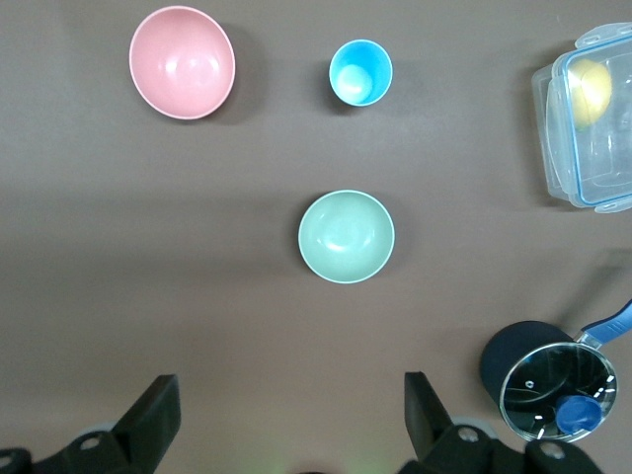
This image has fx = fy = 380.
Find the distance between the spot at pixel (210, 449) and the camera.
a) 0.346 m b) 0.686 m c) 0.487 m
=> b)
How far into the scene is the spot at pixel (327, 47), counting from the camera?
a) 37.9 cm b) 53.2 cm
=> b)
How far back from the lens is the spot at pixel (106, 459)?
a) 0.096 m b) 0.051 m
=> a)
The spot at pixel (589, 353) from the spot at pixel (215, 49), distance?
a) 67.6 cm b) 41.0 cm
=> a)
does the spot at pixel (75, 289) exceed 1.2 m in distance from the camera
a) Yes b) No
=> b)
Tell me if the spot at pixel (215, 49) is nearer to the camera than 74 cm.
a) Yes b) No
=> a)
